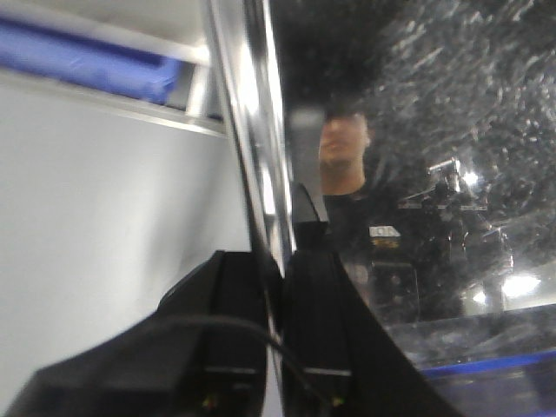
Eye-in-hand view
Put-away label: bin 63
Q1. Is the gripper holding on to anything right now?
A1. I can't make out any object clearly held in the gripper.

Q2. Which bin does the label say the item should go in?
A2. Bin 63

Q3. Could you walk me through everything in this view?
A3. A black gripper reaches in from the bottom, with a black and pale striped strip running upward from it. To the right is a dark, glossy, speckled surface with bright reflections and a tan patch, edged in blue near the bottom. To the left is a plain light grey area with a blurry blue bar above it.

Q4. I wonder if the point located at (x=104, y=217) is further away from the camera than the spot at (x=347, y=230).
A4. Yes

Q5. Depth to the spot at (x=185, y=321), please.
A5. 7.6 cm

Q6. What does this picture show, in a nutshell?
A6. It shows a close-up of a black gripper with a striped strip above it, between a light grey area and a dark, shiny surface.

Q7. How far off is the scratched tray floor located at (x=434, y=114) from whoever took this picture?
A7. 13.6 cm

